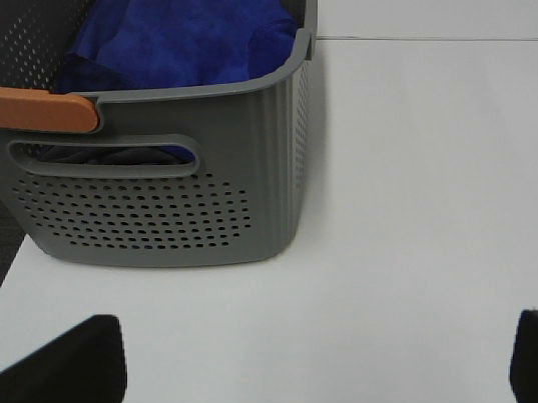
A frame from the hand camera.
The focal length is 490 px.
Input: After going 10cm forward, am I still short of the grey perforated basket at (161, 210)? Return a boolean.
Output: True
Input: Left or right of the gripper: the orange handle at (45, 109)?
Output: left
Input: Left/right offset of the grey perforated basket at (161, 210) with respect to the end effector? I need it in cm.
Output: 11.1 left
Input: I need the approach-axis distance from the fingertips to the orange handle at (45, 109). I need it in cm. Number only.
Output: 18.6
